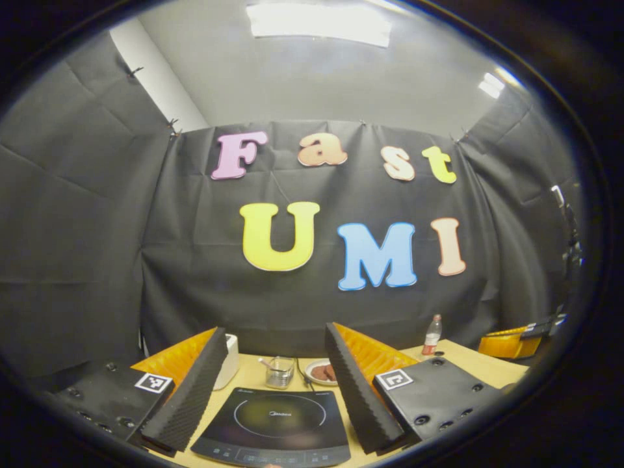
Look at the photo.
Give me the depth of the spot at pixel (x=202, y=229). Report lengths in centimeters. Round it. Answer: Close to 89 cm.
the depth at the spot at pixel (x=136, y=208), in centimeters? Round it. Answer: The spot at pixel (x=136, y=208) sits about 75 cm away.
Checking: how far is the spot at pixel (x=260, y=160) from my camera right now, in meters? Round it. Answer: 1.03 m from the camera.
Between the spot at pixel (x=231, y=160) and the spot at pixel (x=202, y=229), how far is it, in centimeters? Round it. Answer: My estimate is 47 cm.
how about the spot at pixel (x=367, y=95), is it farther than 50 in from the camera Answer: yes
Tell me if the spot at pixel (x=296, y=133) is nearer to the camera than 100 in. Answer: yes
